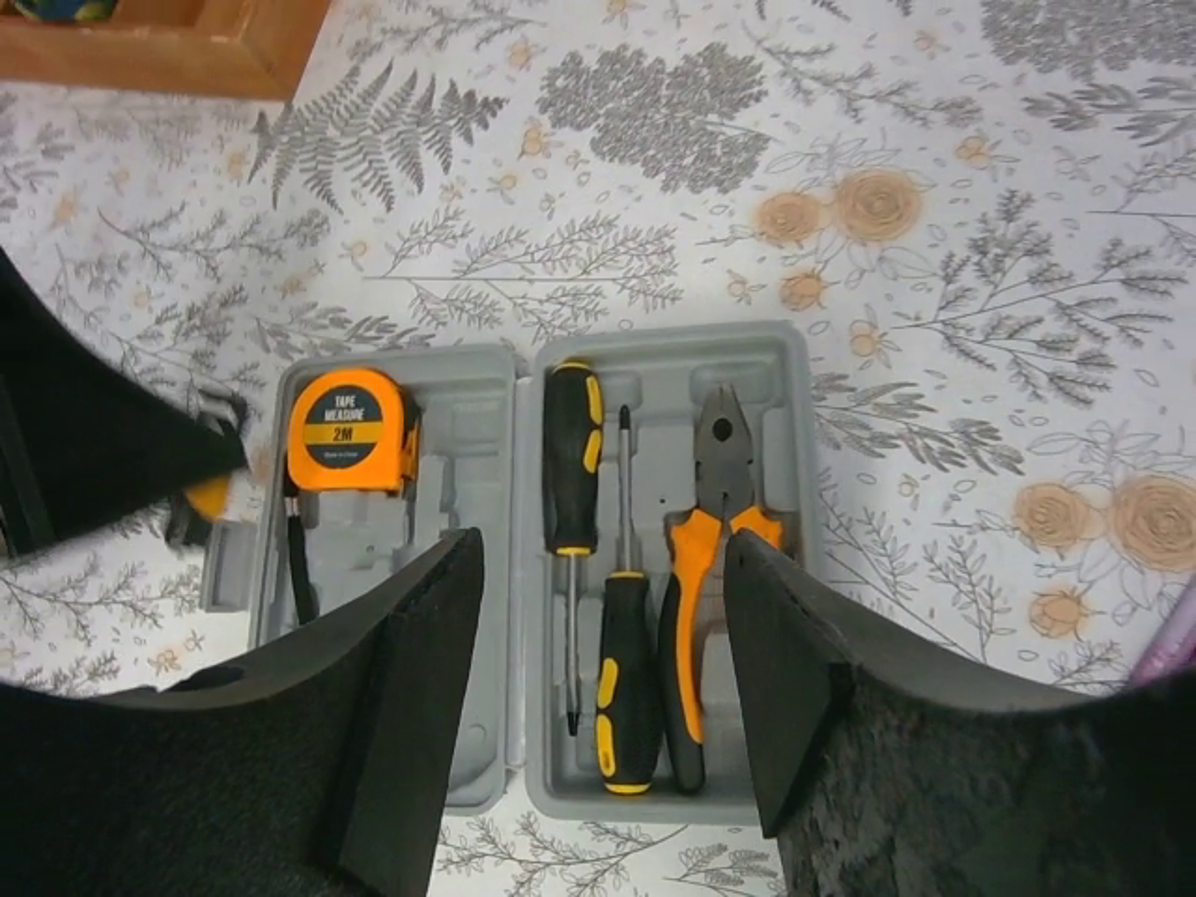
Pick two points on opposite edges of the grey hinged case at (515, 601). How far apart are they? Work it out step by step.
Actual size ~ 18.7 cm
Opposite edges: (499, 346), (527, 786)
Size in pixels = sqrt((527 - 499)**2 + (786 - 346)**2) = 441 px
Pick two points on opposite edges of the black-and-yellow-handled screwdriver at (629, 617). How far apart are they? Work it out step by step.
Actual size ~ 15.6 cm
Opposite edges: (629, 410), (629, 795)
Size in pixels = 795 - 410 = 385 px
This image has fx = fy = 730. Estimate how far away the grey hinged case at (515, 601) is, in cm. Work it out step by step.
Depth = focal length * actual size / size in pixels = 730 * 18.7 / 441 = 31.0 cm
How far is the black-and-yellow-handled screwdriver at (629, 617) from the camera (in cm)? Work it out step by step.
Depth = focal length * actual size / size in pixels = 730 * 15.6 / 385 = 29.6 cm
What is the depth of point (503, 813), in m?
0.307
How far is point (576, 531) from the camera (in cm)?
30.7
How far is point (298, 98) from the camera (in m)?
0.428
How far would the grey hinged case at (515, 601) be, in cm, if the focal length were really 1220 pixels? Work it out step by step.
Depth = focal length * actual size / size in pixels = 1220 * 18.7 / 441 = 51.7 cm
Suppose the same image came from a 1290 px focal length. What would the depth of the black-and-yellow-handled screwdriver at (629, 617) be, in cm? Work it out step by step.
Depth = focal length * actual size / size in pixels = 1290 * 15.6 / 385 = 52.3 cm
